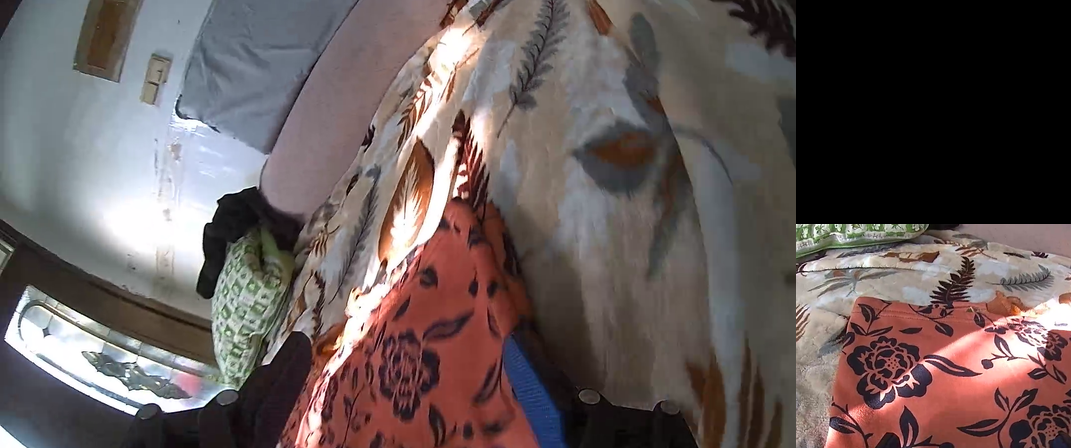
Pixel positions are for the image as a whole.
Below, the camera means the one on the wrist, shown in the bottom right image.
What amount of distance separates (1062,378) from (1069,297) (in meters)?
0.310

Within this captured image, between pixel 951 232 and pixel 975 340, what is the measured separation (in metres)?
0.458

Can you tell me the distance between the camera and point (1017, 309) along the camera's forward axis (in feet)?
0.930

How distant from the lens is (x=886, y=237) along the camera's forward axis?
1.486ft

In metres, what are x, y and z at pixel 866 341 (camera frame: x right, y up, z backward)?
(-0.066, -0.004, -0.194)

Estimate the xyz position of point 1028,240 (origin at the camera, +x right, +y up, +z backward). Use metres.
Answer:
(0.275, 0.317, -0.545)

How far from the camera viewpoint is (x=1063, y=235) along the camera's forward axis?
52.9cm

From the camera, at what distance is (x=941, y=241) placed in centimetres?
53.6

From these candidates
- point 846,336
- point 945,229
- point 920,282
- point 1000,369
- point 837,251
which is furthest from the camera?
point 945,229

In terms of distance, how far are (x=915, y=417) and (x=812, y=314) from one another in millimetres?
238

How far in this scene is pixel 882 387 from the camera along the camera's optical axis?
16.3 cm

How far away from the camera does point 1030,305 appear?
32.7cm

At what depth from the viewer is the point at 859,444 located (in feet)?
0.404

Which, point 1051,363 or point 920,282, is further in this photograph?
point 920,282

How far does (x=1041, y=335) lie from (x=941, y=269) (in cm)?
24.3

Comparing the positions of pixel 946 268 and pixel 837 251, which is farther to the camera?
pixel 837 251

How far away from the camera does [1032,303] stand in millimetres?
335
